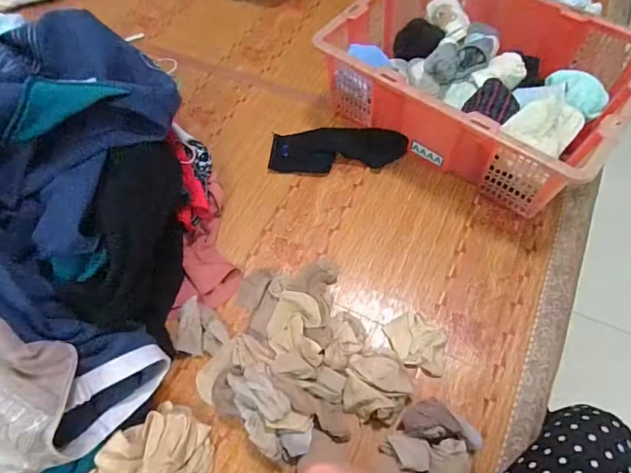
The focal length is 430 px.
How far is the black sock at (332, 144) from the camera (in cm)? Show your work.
Edge pixels: (270, 151), (406, 151)
Real span ≈ 24.4 cm
Apparent span = 406 − 270 = 136 px
Depth = focal length × real span ÷ apparent span = 430 × 24.4 ÷ 136 = 77.1 cm
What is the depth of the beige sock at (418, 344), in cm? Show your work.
Edge pixels: (383, 326), (444, 369)
Real span ≈ 10.6 cm
Apparent span = √((444 − 383)² + (369 − 326)²) = 75 px
Depth = focal length × real span ÷ apparent span = 430 × 10.6 ÷ 75 = 60.8 cm
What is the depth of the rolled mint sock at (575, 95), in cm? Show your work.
Edge pixels: (553, 72), (601, 113)
Real span ≈ 10.6 cm
Apparent span = √((601 − 553)² + (113 − 72)²) = 63 px
Depth = focal length × real span ÷ apparent span = 430 × 10.6 ÷ 63 = 72.3 cm
